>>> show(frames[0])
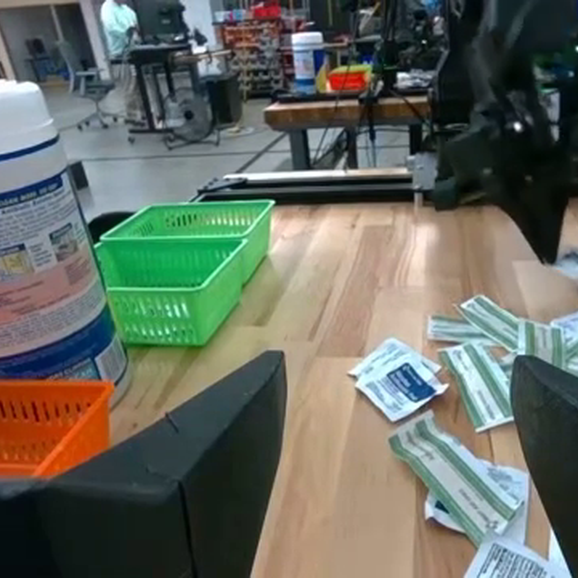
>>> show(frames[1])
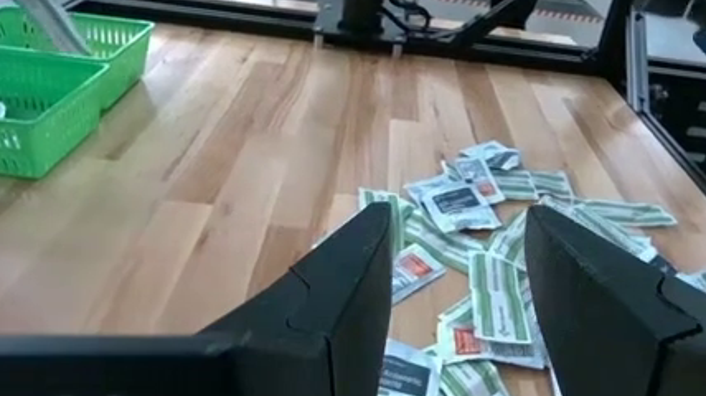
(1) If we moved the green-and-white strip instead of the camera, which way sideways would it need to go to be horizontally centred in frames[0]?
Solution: Left.
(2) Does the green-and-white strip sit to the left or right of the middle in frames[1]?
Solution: Right.
